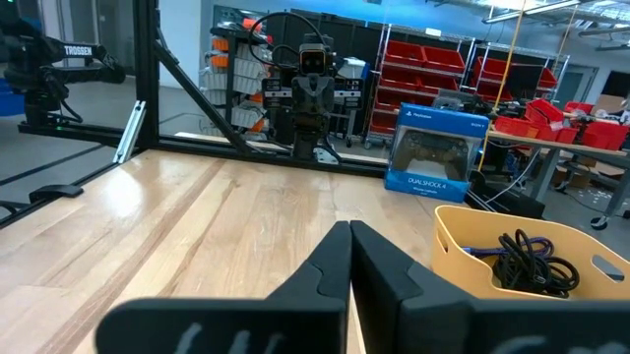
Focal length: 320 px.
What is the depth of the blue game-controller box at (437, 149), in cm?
66.5
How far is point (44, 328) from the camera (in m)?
0.26
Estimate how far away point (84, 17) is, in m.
3.92
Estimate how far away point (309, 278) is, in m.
0.07
